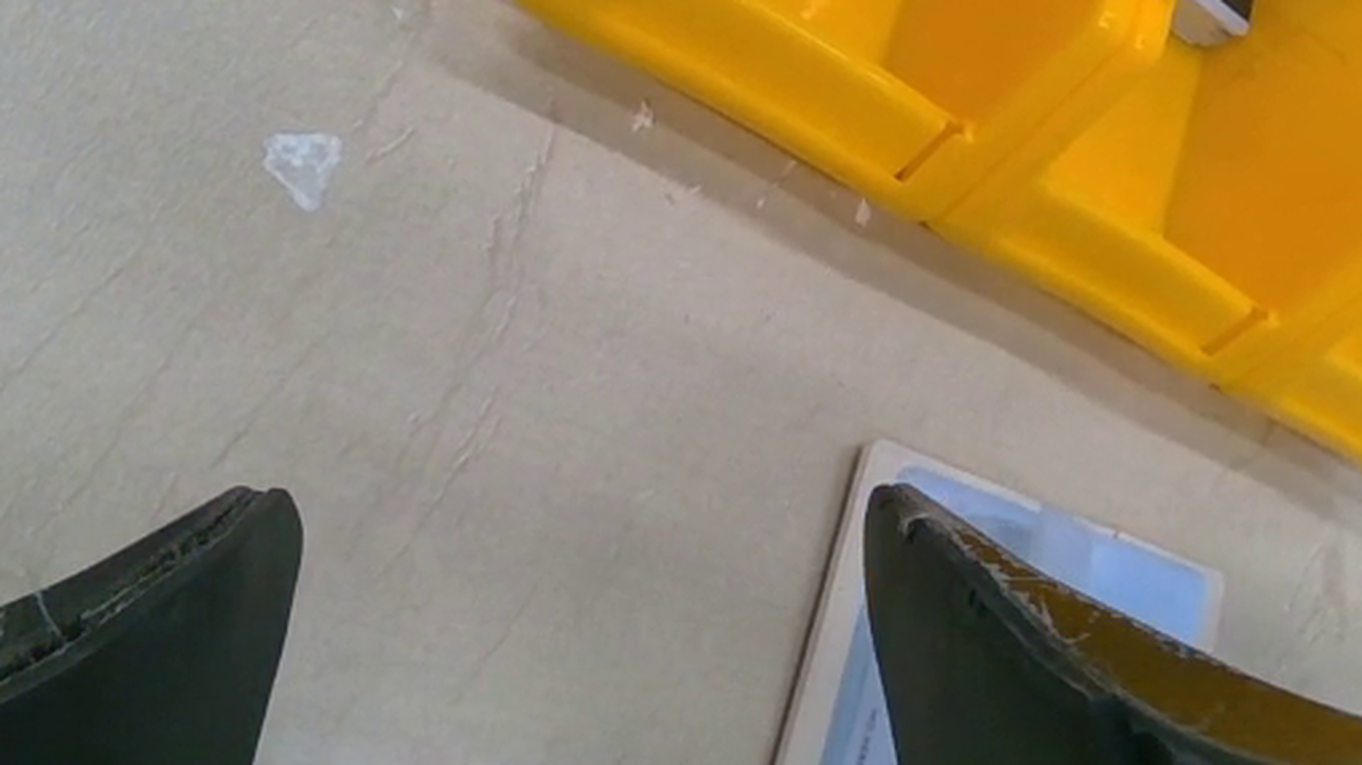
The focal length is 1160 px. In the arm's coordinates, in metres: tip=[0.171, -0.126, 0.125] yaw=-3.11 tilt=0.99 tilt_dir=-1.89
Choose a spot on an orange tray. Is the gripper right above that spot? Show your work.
Orange tray: at (745, 28)
Spot straight below the gripper: (350, 470)
Error right in the picture: about 0.072 m
Error up in the picture: about 0.096 m
Picture right, in the arm's axes = (cos(yaw), sin(yaw)) = (cos(-3.11), sin(-3.11)) = (-1.000, -0.032)
Picture up, in the arm's axes = (-sin(yaw), cos(yaw)) = (0.032, -1.000)
Move = error right * picture right + error up * picture up = 0.072 * (-1.000, -0.032) + 0.096 * (0.032, -1.000) = (-0.069, -0.098) m
Goal = tip + move = (0.171, -0.126) + (-0.069, -0.098) = (0.102, -0.224) m
Length of the move = sqrt((-0.069)^2 + (-0.098)^2) = 0.120 m
Lined up (within 0.02 m)? 0.120 >= 0.02, so no
